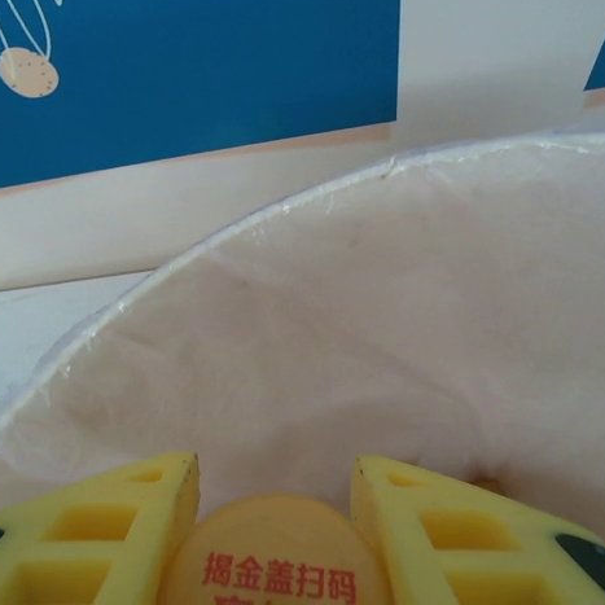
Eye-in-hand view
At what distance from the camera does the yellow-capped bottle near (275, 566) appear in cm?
6.2
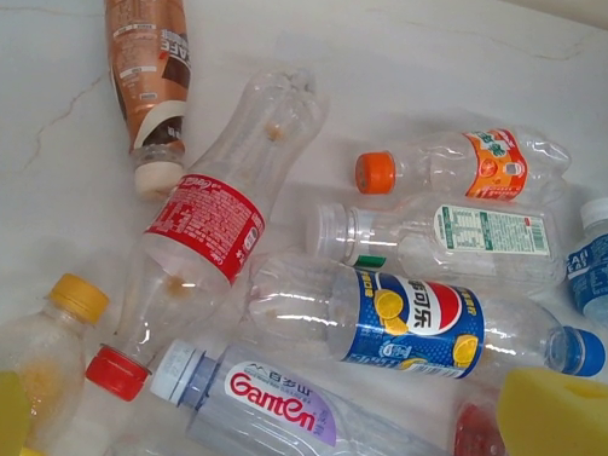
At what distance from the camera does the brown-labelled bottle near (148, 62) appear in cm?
31.5
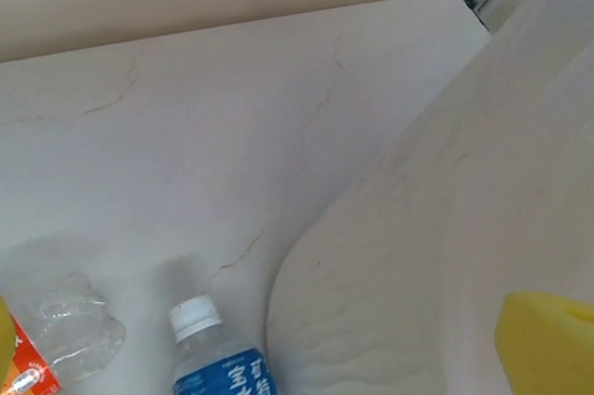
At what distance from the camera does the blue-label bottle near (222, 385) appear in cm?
27.1
